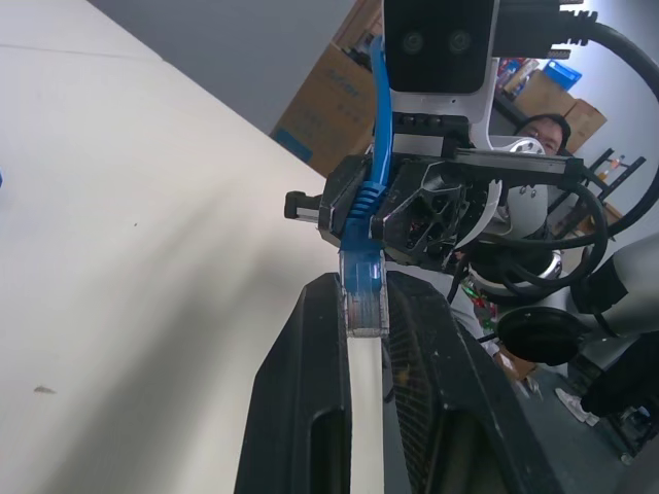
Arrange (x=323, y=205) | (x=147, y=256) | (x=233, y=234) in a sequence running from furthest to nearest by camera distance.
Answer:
(x=233, y=234), (x=147, y=256), (x=323, y=205)

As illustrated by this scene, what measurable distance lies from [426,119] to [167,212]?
0.637 ft

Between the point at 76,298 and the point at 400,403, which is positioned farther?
the point at 76,298

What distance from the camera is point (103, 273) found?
8.14 inches

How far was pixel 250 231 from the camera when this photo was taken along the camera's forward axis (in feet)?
1.112

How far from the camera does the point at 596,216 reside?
0.187m

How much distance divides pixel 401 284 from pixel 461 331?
0.021m

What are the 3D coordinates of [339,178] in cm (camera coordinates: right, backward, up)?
(0.3, -12.0, 2.1)

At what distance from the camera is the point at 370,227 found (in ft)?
0.347

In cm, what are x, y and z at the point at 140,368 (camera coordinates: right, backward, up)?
(-8.5, -18.1, -5.4)

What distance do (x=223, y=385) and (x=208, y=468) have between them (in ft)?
0.143

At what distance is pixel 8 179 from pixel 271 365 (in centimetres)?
21.9

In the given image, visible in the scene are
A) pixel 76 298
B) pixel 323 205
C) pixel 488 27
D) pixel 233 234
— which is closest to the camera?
pixel 323 205

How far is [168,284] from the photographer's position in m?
0.231

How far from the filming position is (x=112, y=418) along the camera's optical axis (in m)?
0.157

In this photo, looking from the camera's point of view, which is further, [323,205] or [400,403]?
[323,205]

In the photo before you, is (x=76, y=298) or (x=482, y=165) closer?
(x=482, y=165)

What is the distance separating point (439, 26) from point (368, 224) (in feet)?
0.275

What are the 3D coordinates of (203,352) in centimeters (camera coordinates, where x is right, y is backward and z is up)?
(-6.6, -21.1, -5.4)

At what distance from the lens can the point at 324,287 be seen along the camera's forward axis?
0.088m

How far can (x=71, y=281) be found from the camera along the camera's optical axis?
0.627ft

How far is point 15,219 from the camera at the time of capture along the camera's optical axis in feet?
0.642

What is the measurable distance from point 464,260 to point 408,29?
0.612 ft
